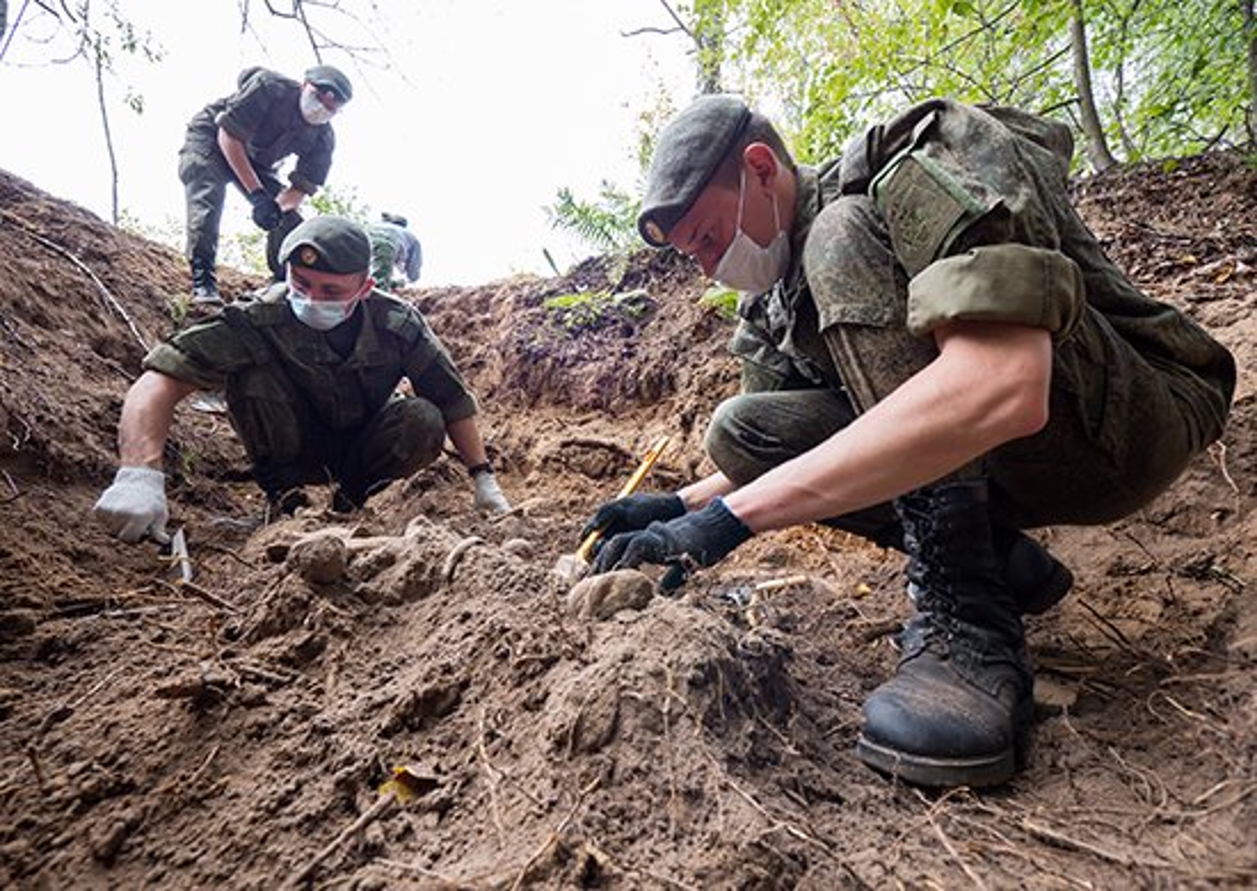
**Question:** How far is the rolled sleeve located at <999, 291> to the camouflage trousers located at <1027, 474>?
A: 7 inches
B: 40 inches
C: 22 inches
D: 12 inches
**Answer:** D

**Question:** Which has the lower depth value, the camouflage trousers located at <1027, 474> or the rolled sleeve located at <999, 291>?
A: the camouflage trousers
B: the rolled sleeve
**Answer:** B

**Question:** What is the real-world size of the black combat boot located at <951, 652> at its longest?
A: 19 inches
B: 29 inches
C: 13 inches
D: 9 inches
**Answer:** C

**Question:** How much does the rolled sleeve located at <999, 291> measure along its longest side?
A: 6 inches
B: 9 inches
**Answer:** A

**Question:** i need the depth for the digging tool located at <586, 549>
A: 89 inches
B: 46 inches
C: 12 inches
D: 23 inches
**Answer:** B

